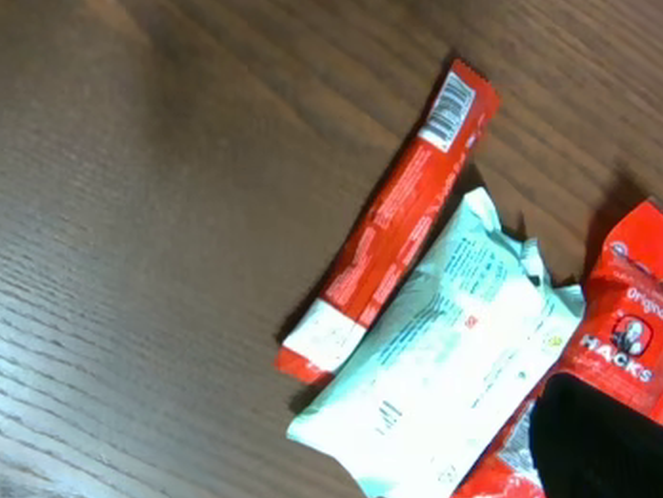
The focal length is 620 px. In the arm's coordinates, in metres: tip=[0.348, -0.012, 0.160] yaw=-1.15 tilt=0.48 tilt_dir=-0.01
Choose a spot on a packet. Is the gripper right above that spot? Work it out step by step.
Packet: at (410, 413)
Where the gripper would land: (163, 260)
Error right in the image ≈ 0.102 m
Error up in the image ≈ -0.063 m
Image right, in the arm's axes = (cos(yaw), sin(yaw)) = (cos(-1.15), sin(-1.15)) = (0.408, -0.913)
Image up, in the arm's axes = (-sin(yaw), cos(yaw)) = (0.913, 0.408)
Move = error right × image right + error up × image up = 0.102 × (0.408, -0.913) + (-0.063) × (0.913, 0.408) = (-0.016, -0.119) m
Target = tip + move = (0.348, -0.012) + (-0.016, -0.119) = (0.332, -0.131) m
Distance to move = √((-0.016)² + (-0.119)²) = 0.120 m
Lined up (within 0.02 m)? 0.120 ≥ 0.02, so no
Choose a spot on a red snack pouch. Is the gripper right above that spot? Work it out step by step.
Red snack pouch: at (389, 235)
Where the gripper would land: (163, 260)
Error right in the image ≈ 0.096 m
Error up in the image ≈ 0.011 m
Image right, in the arm's axes = (cos(yaw), sin(yaw)) = (cos(-1.15), sin(-1.15)) = (0.408, -0.913)
Image up, in the arm's axes = (-sin(yaw), cos(yaw)) = (0.913, 0.408)
Move = error right × image right + error up × image up = 0.096 × (0.408, -0.913) + 0.011 × (0.913, 0.408) = (0.049, -0.083) m
Target = tip + move = (0.348, -0.012) + (0.049, -0.083) = (0.397, -0.095) m
Distance to move = √(0.049² + (-0.083)²) = 0.096 m
Lined up (within 0.02 m)? 0.096 ≥ 0.02, so no
